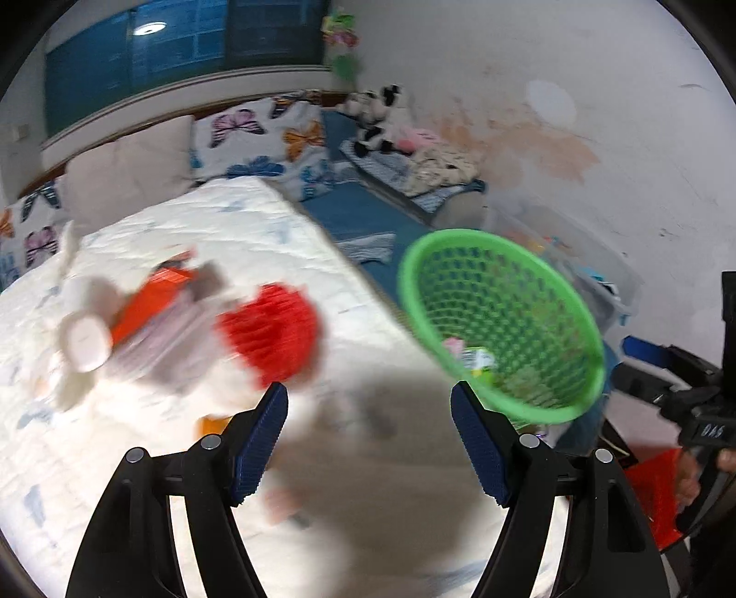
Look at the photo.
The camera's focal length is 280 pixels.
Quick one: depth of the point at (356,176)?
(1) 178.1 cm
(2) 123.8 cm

(2)

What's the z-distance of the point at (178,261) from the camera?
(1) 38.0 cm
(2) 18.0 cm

(2)

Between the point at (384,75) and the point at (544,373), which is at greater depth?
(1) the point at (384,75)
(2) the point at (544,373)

(1)

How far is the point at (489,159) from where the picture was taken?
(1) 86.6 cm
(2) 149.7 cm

(1)

